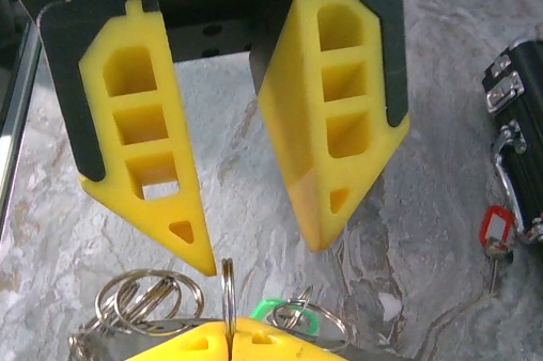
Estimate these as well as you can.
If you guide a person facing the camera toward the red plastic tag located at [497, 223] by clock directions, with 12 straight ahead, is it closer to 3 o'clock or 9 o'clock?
9 o'clock

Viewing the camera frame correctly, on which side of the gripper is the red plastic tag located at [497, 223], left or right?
Right

